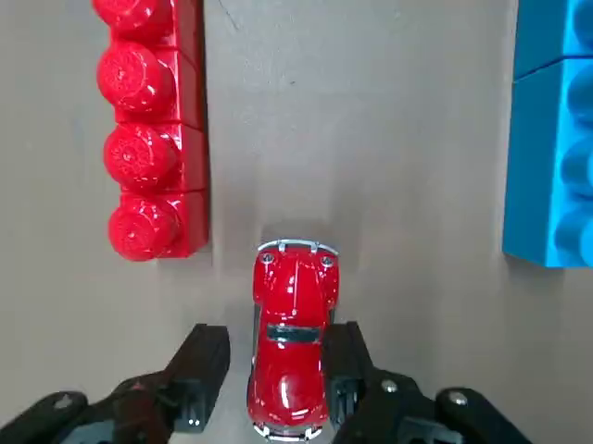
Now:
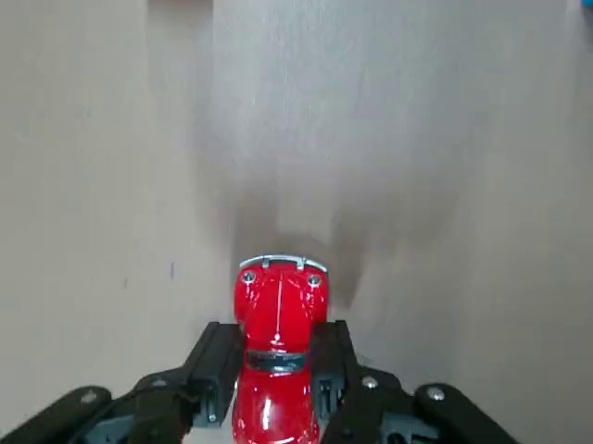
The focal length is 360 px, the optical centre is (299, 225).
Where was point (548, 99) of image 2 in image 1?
[486, 311]
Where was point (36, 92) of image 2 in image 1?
[63, 325]
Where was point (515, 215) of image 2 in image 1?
hidden
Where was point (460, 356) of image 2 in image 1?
out of view
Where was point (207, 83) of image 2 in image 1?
[210, 313]
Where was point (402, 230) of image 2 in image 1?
hidden
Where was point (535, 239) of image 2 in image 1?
hidden
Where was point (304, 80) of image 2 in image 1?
hidden
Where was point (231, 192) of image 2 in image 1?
[235, 396]
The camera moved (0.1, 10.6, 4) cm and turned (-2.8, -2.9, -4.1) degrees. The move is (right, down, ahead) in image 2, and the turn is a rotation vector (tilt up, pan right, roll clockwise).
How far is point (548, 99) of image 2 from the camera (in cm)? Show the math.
In image 1: (486, 311)
Lens distortion: small
Corrected for the turn = (486, 311) rotated by (2.8, 2.9, 4.1) degrees = (501, 309)
Shift in y = 309 - 99 = 210 px
Pixels from centre = 309 - 225 = 84 px
Depth = (focal length · move down - pixels from centre · move ahead) / shift = (360 · 10.6 - 84 · 4) / 210 = (3816 - 336) / 210 = 3480 / 210 = 16.6 cm
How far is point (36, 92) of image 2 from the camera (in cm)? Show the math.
In image 1: (63, 325)
Lens distortion: small
Corrected for the turn = (63, 325) rotated by (2.8, 2.9, 4.1) degrees = (85, 288)
Shift in y = 288 - 92 = 196 px
Pixels from centre = 288 - 225 = 63 px
Depth = (focal length · move down - pixels from centre · move ahead) / shift = (360 · 10.6 - 63 · 4) / 196 = (3816 - 252) / 196 = 3564 / 196 = 18.2 cm
